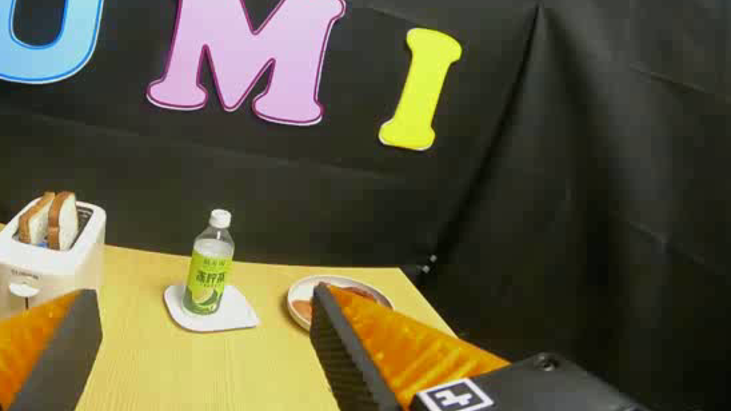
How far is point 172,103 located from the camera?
72.3 centimetres

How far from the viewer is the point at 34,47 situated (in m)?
0.56

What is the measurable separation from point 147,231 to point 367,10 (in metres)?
0.69

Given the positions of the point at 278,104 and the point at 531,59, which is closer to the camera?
the point at 278,104

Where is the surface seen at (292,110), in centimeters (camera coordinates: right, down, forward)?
(-14.0, -21.4, 83.2)

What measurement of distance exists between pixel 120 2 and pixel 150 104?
22.9cm

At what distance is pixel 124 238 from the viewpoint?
805 millimetres

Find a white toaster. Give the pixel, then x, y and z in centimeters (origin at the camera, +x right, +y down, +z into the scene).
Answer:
(46, 258), at (-37.5, 9.4, 43.0)

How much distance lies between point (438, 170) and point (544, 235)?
0.37 m

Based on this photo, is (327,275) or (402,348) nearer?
(402,348)

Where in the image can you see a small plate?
(314, 290)

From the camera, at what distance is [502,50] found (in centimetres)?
100.2

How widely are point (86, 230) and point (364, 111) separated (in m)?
0.61

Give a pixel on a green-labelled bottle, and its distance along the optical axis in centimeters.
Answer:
(211, 267), 62.4 centimeters

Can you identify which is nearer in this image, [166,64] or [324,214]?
[166,64]

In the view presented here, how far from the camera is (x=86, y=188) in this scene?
724mm

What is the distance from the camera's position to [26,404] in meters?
0.06

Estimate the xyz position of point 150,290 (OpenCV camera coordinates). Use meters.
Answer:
(-0.354, 0.182, 0.681)

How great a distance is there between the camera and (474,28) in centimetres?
93.9

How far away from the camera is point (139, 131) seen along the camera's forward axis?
0.72 metres
